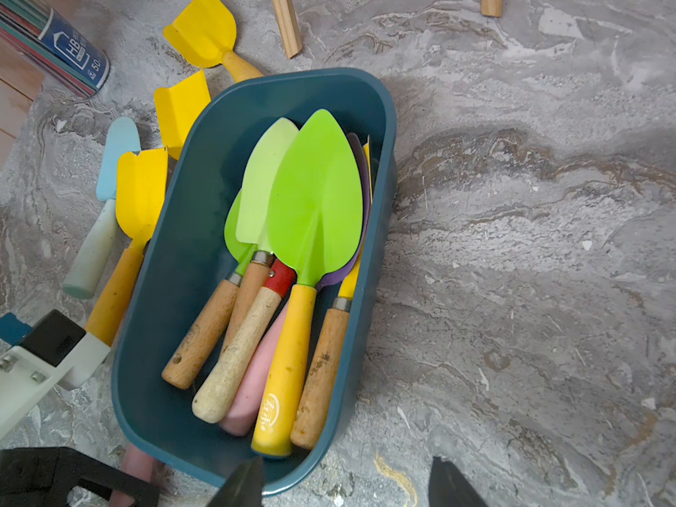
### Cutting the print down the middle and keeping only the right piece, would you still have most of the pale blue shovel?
no

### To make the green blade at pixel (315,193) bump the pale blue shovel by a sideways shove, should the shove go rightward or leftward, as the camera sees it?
leftward

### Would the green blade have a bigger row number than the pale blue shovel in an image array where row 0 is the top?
no

